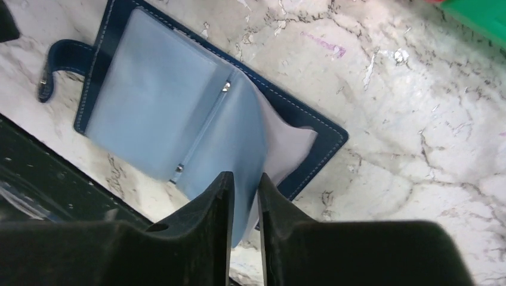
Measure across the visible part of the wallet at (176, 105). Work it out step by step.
True size ≈ 16.2 cm
Opposite edges: (93, 45), (297, 194)
Apparent size = sqrt((297 - 93)^2 + (194 - 45)^2) = 253 px
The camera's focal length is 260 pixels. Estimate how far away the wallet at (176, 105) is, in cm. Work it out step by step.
Depth = focal length * true size / apparent size = 260 * 16.2 / 253 = 16.6 cm
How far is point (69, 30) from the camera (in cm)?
15.6
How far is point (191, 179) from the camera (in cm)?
17.9
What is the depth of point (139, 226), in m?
0.22
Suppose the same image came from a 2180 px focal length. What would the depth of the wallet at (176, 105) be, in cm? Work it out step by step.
Depth = focal length * true size / apparent size = 2180 * 16.2 / 253 = 139.6 cm
